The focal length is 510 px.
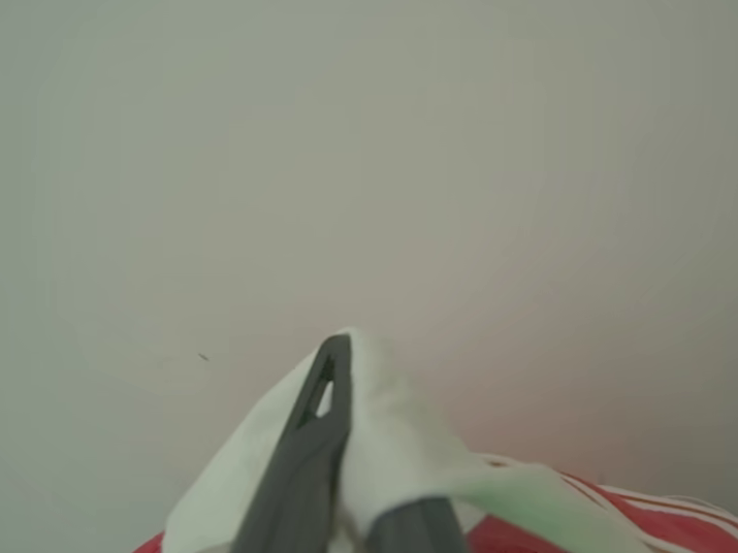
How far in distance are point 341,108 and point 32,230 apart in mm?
243

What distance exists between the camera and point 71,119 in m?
0.325

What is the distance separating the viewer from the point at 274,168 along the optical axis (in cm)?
34.0

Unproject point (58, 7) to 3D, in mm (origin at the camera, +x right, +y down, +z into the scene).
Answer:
(-186, -161, 295)

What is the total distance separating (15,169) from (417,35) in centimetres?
28.3

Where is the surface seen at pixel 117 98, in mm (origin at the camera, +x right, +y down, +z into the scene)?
(-161, -114, 319)

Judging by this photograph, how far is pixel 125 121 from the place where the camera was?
1.067ft

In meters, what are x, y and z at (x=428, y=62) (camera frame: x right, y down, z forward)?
(0.035, -0.128, 0.303)

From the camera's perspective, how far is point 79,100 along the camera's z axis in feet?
1.052

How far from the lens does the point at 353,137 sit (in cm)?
32.8

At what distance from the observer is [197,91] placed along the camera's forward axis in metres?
0.316

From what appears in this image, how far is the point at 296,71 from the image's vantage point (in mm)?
309

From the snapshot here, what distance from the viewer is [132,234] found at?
14.29 inches

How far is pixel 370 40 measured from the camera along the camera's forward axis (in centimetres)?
29.9
